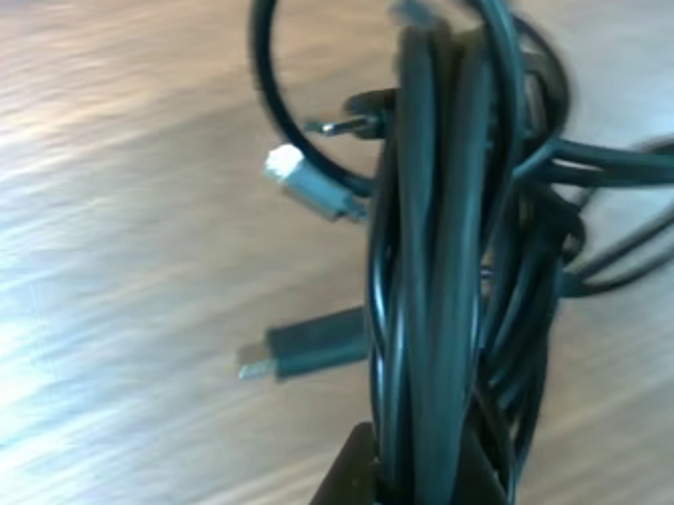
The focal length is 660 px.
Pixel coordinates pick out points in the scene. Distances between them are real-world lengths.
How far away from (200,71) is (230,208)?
0.158ft

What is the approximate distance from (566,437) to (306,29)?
0.177 m

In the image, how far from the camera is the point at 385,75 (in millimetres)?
235

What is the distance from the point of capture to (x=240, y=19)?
230 mm

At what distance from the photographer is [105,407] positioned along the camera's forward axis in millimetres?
223

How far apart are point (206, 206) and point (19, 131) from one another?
0.063 meters

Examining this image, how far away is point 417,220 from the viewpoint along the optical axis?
7.9cm

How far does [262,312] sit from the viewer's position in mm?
228

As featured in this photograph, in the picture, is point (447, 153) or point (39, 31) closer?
point (447, 153)

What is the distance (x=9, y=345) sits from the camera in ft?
0.724

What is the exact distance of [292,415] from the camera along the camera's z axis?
228mm

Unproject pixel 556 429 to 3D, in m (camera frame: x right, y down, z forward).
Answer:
(0.082, 0.066, 0.237)

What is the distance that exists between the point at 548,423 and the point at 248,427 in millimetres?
108

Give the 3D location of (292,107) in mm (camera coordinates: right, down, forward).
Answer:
(-15, -51, 232)

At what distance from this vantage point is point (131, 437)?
0.732 ft

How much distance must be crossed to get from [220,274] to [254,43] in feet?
0.264

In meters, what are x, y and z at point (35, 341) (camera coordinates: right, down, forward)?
(-0.095, 0.028, 0.221)

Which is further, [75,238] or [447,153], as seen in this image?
[75,238]

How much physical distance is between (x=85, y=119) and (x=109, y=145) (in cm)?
1.1

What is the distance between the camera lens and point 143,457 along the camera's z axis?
0.223 m

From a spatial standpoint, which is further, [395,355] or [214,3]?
[214,3]
